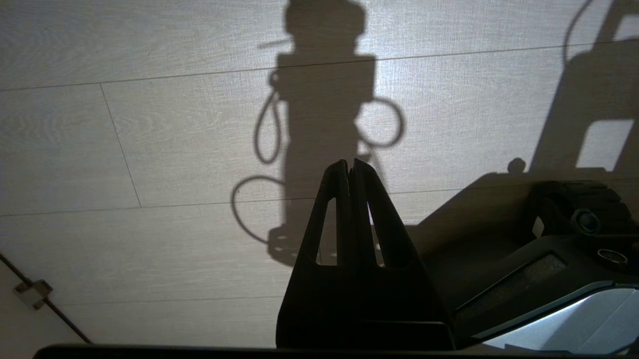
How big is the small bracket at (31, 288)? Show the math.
True size ≈ 4.8 cm
Edge pixels: (24, 282), (44, 301)
Apparent size = sqrt((44 - 24)^2 + (301 - 282)^2) = 28 px
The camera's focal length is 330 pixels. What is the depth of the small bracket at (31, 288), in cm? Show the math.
Distance = focal length * true size / apparent size = 330 * 4.8 / 28 = 56.6 cm
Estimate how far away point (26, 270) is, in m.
0.59
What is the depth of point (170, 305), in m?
0.61
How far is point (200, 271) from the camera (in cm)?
57.6
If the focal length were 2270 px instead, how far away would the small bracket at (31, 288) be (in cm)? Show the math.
Distance = focal length * true size / apparent size = 2270 * 4.8 / 28 = 389.1 cm
